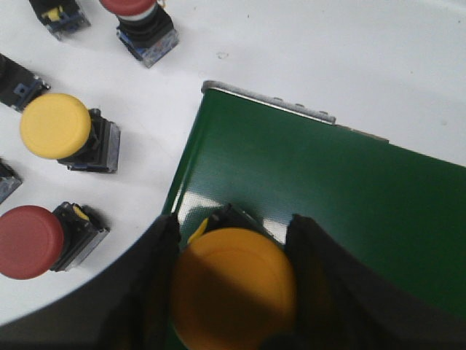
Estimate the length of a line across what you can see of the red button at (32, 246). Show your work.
Physical size ≈ 3.7 cm
Opposite edges: (32, 205), (32, 277)
Size in pixels = 277 − 205 = 72 px
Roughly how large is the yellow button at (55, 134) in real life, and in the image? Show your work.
Physical size ≈ 3.7 cm
Opposite edges: (55, 93), (55, 158)
Size in pixels = 158 − 93 = 65 px
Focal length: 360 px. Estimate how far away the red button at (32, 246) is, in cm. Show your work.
Distance from the camera = focal length × physical size ÷ size in pixels = 360 × 3.7 ÷ 72 = 18.5 cm
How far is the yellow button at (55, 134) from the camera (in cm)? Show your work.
Distance from the camera = focal length × physical size ÷ size in pixels = 360 × 3.7 ÷ 65 = 20.5 cm
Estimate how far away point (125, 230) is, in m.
0.27
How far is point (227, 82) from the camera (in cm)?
28.6
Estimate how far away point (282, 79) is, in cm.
28.8
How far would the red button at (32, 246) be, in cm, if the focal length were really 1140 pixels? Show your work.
Distance from the camera = focal length × physical size ÷ size in pixels = 1140 × 3.7 ÷ 72 = 58.6 cm
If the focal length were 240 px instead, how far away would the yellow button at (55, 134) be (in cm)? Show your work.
Distance from the camera = focal length × physical size ÷ size in pixels = 240 × 3.7 ÷ 65 = 13.7 cm
